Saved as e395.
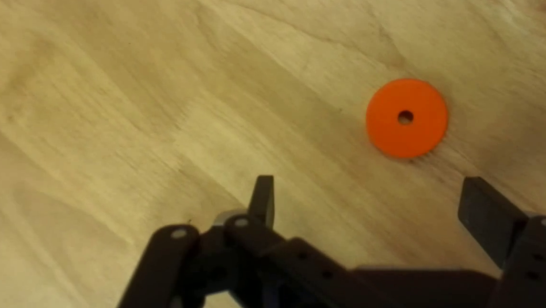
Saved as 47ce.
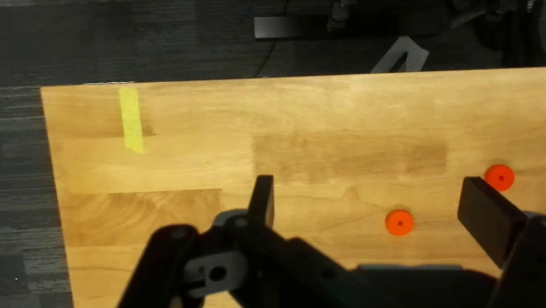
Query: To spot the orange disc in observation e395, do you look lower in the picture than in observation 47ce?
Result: no
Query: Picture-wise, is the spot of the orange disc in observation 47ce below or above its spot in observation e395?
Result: below
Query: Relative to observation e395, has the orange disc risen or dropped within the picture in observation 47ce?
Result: dropped
